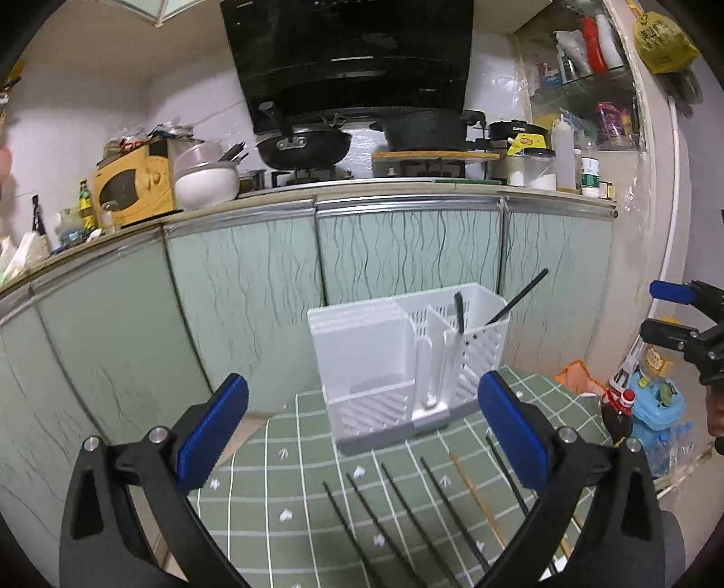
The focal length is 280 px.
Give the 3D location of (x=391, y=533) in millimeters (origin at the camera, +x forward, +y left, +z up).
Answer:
(220, -32, -252)

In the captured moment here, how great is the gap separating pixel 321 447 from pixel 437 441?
0.162 m

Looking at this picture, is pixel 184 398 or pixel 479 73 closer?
pixel 184 398

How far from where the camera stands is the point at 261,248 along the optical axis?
2.102 ft

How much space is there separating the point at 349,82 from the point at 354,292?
82.7 centimetres

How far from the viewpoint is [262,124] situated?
37.51 inches

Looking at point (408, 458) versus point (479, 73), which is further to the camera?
point (479, 73)

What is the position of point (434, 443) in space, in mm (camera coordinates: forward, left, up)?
(336, -100, -197)

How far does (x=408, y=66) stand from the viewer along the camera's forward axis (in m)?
0.749

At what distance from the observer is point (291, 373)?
0.787m

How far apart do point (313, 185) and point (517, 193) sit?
1.656 feet

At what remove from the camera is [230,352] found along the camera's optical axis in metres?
0.764

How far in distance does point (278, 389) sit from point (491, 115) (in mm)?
1393

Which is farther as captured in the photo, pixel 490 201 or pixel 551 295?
pixel 551 295

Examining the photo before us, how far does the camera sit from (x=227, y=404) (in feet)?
0.284

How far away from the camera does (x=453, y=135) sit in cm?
72.6

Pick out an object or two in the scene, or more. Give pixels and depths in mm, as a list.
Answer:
- white utensil holder (406,357): 306 mm

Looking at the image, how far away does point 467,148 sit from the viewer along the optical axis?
2.462 feet
